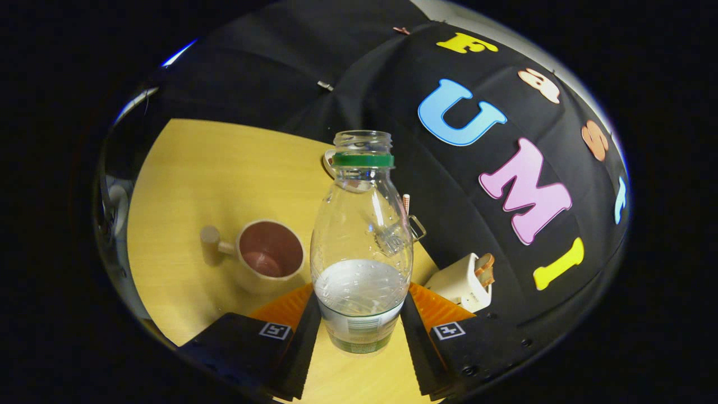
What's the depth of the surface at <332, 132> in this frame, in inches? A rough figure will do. approx. 37 inches
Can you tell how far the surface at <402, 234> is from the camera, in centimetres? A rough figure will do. approx. 10 centimetres
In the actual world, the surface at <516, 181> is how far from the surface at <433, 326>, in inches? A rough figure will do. approx. 26 inches
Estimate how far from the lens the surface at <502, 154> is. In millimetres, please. approx. 491 millimetres
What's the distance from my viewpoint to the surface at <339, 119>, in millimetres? approx. 882 millimetres
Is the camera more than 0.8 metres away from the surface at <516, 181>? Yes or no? no
